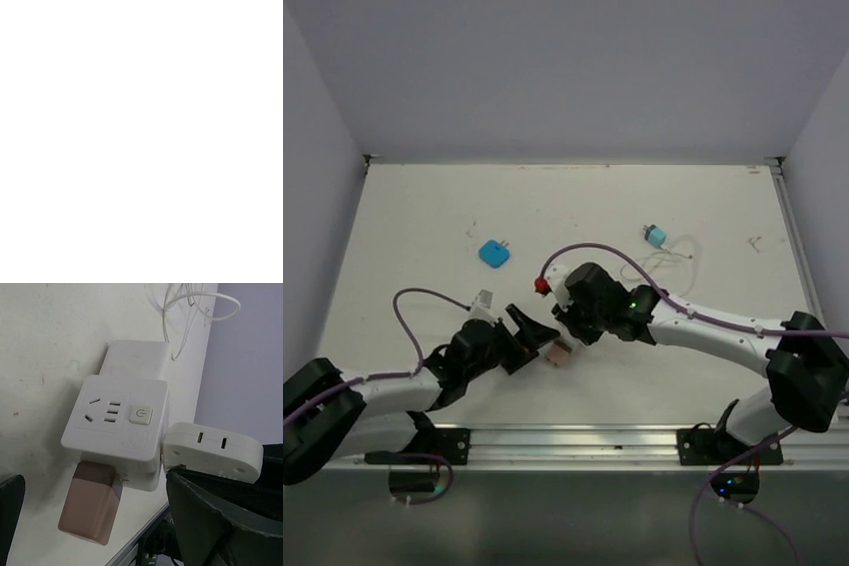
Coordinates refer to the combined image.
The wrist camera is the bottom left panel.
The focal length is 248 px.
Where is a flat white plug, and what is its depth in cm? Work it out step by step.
Pixel: (213, 449)
Opposite edges: (163, 444), (262, 459)
Size in pixels = sqrt((262 - 163)^2 + (459 - 444)^2) = 100 px
Real size ≈ 5.4 cm
Distance = focal length * real size / size in pixels = 248 * 5.4 / 100 = 13.4 cm
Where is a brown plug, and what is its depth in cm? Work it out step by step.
Pixel: (91, 505)
Opposite edges: (81, 537), (103, 464)
Size in pixels = sqrt((103 - 81)^2 + (537 - 464)^2) = 76 px
Real size ≈ 4.4 cm
Distance = focal length * real size / size in pixels = 248 * 4.4 / 76 = 14.4 cm
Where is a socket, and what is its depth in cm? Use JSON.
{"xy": [115, 419], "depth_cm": 15.3}
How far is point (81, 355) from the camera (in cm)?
19.1
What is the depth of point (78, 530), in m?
0.141
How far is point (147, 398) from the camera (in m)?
0.156
